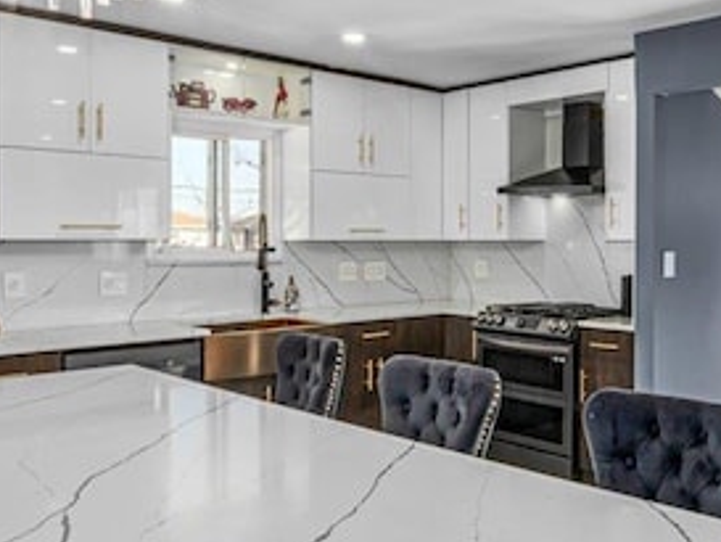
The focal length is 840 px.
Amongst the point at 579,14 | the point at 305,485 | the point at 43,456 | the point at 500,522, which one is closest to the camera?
the point at 500,522

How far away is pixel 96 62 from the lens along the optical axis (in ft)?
14.4

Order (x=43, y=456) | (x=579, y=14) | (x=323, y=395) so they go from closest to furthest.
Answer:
(x=43, y=456), (x=323, y=395), (x=579, y=14)

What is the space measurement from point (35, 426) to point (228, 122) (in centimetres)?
314

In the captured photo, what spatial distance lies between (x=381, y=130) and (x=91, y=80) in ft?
5.61

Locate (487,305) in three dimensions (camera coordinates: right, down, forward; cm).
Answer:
(86, 23, 558)

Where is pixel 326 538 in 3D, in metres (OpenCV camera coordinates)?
(-0.04, 0.40, 1.32)

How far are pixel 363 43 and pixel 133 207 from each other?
1.42 meters

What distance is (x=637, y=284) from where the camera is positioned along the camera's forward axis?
3.99 metres

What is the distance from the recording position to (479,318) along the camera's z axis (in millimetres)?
4923

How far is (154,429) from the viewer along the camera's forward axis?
2.12 metres

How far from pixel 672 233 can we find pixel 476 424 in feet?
7.50

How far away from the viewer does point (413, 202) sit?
555 centimetres

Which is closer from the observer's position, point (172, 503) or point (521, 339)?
point (172, 503)

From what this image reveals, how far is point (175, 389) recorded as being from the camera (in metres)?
2.62

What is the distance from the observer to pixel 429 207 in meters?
5.55

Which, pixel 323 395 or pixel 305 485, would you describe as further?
pixel 323 395

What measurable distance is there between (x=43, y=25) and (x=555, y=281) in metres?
3.09

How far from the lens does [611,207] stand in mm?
4408

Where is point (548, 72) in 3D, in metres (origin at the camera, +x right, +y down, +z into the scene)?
(1.11, -1.17, 4.86)

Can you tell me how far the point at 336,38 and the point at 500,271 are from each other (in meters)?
2.00

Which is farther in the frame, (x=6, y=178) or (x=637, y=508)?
(x=6, y=178)

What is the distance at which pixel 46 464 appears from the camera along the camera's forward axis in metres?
1.85
